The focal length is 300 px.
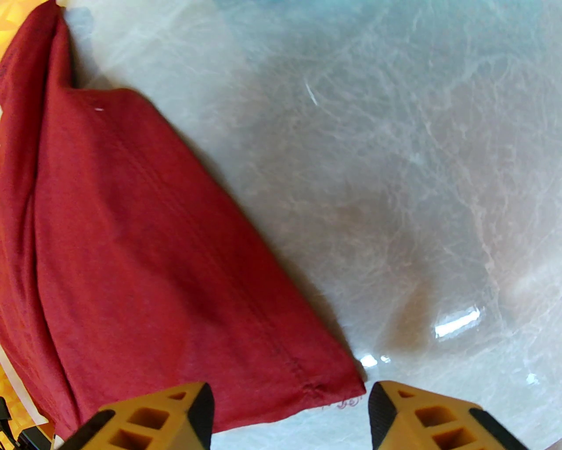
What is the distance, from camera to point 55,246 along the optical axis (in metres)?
0.137

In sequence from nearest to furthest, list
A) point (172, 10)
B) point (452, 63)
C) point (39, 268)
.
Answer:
point (452, 63) < point (172, 10) < point (39, 268)

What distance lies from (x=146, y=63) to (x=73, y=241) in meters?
0.101

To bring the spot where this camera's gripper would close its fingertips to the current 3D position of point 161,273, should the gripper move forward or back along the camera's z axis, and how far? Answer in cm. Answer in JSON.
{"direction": "forward", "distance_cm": 2.2}

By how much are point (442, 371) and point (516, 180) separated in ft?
0.260

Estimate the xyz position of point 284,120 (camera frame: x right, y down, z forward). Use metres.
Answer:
(0.001, -0.042, 0.099)

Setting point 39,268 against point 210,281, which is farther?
point 39,268

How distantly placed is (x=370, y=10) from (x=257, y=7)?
4.6cm

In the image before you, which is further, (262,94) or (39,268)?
(39,268)

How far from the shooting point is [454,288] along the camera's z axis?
91mm

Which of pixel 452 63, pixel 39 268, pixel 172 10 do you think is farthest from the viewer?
pixel 39 268

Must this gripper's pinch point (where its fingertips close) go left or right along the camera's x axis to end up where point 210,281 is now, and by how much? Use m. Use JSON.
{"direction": "left", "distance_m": 0.030}

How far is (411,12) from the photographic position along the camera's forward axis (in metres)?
0.076

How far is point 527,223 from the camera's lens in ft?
0.256

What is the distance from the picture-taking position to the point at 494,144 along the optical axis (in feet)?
0.254

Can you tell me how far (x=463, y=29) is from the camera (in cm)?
7.0

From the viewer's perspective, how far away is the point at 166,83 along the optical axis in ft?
0.360

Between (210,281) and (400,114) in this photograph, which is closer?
(400,114)

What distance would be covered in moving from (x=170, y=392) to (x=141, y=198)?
7.6 centimetres

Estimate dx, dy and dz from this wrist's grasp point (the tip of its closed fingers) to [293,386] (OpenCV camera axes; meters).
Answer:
(0.002, 0.011, 0.019)

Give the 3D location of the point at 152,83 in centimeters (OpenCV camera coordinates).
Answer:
(-6.1, -7.3, 11.2)

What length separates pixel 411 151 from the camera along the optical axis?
88 mm

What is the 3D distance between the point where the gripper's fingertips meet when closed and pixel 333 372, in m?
0.025

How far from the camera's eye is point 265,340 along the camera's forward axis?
0.354ft

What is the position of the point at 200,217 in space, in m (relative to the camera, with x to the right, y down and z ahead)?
(-0.030, -0.008, 0.107)

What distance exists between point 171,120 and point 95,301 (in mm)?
101
